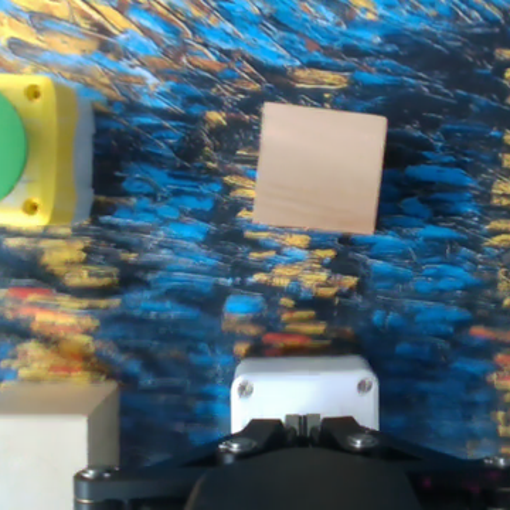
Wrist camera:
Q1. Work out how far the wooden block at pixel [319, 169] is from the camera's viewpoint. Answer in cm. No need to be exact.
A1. 31 centimeters

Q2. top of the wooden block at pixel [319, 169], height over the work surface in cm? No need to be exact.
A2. 6 centimeters

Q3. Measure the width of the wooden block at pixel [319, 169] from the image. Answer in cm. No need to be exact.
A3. 6 centimeters

